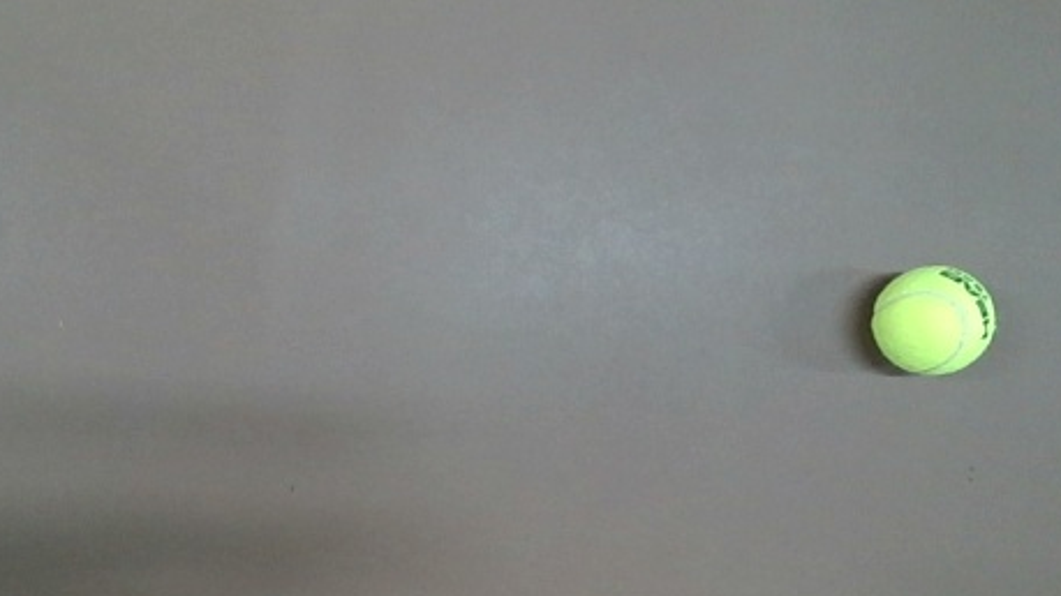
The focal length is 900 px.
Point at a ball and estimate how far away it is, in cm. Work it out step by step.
Pixel: (932, 322)
Edge pixels: (933, 266), (933, 375)
Span in the image = 375 − 266 = 109 px
Real span ≈ 6.5 cm
Depth = focal length × real span ÷ span in the image = 900 × 6.5 ÷ 109 = 53.7 cm
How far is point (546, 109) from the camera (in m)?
0.555
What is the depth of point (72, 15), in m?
0.548
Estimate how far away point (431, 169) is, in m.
0.559
